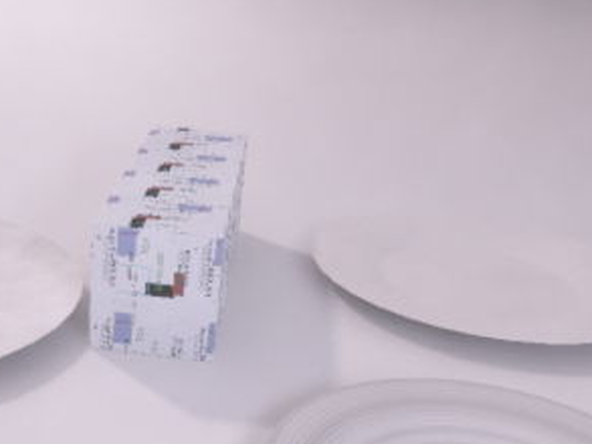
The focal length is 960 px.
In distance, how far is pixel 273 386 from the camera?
1.683ft

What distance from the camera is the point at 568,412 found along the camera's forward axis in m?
0.496

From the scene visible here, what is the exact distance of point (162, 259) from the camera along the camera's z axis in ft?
1.672

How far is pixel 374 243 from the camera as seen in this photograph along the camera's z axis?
72.1 centimetres

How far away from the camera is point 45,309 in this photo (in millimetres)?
538

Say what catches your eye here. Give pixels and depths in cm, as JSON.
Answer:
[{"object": "box", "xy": [168, 245], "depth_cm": 50.7}, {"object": "plate", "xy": [487, 277], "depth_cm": 69.3}]

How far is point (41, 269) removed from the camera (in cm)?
59.4
